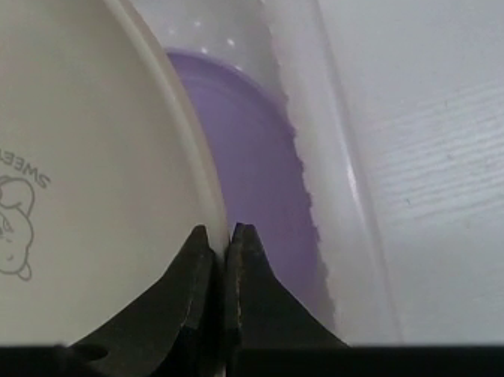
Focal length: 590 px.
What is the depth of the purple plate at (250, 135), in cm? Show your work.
True span ~ 14.1 cm
Edges: (220, 62), (307, 306)
Span in pixels = sqrt((307 - 220)**2 + (306 - 62)**2) = 259 px
Distance from the camera = focal length * true span / span in pixels = 590 * 14.1 / 259 = 32.1 cm
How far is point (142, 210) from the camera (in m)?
0.16
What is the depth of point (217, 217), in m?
0.14
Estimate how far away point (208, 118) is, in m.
0.34
